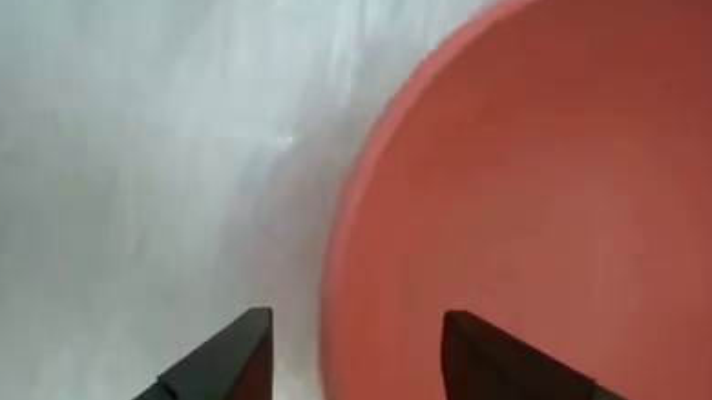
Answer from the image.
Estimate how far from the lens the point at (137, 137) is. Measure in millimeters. 203 mm
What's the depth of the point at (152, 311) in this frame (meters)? 0.202 m
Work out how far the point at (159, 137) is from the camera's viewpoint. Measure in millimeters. 205 mm
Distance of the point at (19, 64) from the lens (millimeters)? 193 mm
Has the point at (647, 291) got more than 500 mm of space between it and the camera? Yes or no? no
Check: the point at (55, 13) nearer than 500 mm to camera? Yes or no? yes
